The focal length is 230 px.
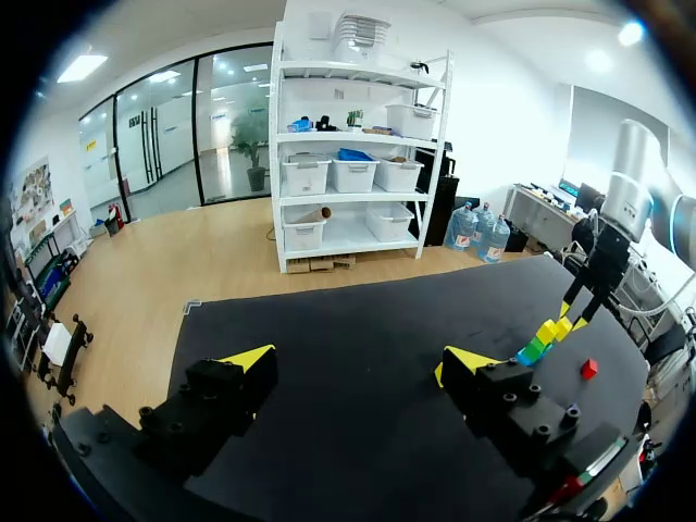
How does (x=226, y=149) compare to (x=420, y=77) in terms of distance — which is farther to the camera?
(x=226, y=149)

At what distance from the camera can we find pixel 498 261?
1.982 metres

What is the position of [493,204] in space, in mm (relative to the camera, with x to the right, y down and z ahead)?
(1681, -760, 2437)

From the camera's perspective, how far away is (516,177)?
226.6 cm

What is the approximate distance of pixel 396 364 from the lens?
326 millimetres

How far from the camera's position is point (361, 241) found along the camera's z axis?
5.766ft

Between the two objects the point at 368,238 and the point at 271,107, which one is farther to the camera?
the point at 368,238

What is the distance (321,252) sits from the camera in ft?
5.376

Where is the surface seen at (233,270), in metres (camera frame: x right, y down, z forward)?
(-0.980, 0.034, 1.607)

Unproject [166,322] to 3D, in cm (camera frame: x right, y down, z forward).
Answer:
(-127.4, 37.7, 109.4)

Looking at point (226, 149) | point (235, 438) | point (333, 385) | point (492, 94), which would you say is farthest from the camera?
point (226, 149)

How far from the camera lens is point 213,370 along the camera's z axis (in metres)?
0.066

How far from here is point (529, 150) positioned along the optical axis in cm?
206.6

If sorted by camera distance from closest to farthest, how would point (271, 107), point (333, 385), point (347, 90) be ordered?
point (333, 385)
point (271, 107)
point (347, 90)

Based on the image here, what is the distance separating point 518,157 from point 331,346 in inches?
120.49

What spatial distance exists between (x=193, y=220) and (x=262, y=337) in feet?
9.067

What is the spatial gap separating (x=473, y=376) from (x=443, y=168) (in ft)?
6.719

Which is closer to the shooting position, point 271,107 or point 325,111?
point 271,107

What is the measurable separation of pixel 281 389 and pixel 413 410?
0.608 ft

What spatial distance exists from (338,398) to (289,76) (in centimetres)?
186.3

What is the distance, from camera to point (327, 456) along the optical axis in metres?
0.203

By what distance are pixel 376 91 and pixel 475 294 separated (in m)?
1.757

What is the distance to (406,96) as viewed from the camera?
1.506 metres
